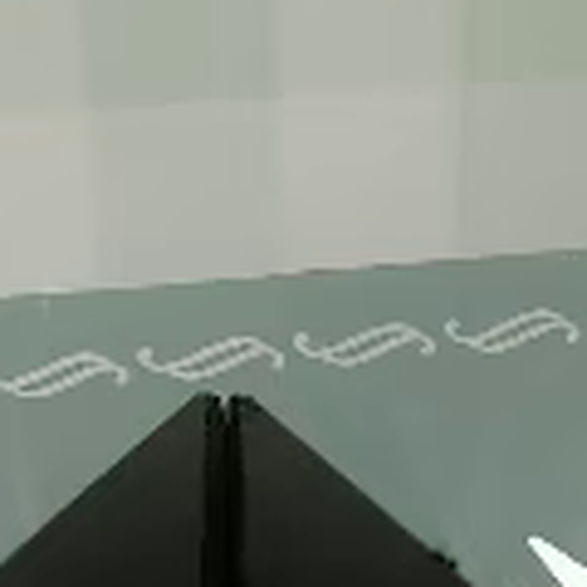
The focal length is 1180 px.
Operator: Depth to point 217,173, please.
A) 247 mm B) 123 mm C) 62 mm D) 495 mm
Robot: A
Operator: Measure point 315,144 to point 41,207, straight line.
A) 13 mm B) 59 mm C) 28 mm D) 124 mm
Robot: B
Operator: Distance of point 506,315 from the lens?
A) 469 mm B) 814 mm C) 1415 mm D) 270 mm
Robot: D
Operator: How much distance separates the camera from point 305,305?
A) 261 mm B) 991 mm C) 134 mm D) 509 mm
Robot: A
